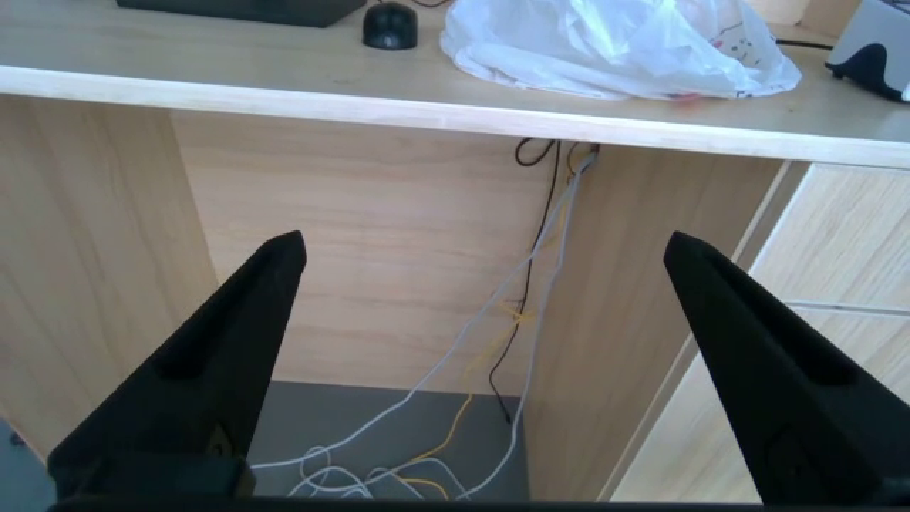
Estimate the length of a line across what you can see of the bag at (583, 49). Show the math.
Physical span ≈ 27.6 cm
Opposite edges: (441, 49), (779, 49)
Apparent span = 779 - 441 = 338 px
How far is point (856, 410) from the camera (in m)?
0.073
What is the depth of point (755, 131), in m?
0.310
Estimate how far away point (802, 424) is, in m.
0.078
